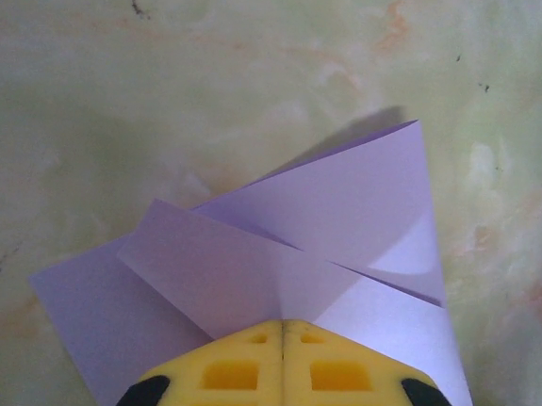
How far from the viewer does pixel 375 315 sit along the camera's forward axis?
0.107 m

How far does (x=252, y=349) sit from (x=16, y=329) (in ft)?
0.144

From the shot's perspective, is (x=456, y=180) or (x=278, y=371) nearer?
(x=278, y=371)

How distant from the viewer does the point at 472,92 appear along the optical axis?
116mm

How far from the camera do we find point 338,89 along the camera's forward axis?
0.305ft

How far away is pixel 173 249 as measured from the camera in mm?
78

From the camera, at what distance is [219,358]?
7.1cm

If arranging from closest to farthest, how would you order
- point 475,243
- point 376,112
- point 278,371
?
point 278,371, point 376,112, point 475,243

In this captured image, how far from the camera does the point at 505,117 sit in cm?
12.5

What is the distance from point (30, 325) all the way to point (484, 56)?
0.462 feet

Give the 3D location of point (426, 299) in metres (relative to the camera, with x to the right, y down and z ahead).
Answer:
(0.050, 0.031, 0.117)

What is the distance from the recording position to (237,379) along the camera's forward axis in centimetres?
7.3

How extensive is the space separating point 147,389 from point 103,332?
20mm

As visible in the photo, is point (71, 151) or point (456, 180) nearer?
point (71, 151)

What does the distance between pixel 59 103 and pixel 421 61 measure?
0.092 m

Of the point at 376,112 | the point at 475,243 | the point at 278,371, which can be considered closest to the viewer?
the point at 278,371

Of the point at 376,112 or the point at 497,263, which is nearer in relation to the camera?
the point at 376,112

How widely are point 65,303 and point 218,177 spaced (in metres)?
0.039

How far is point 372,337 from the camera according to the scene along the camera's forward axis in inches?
4.24

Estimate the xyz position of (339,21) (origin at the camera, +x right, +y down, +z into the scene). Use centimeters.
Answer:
(1.7, -4.5, 9.0)

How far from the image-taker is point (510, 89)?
12.4 cm

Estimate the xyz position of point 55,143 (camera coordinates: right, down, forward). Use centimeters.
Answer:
(-3.9, -1.1, 6.7)

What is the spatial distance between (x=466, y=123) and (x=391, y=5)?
0.046m
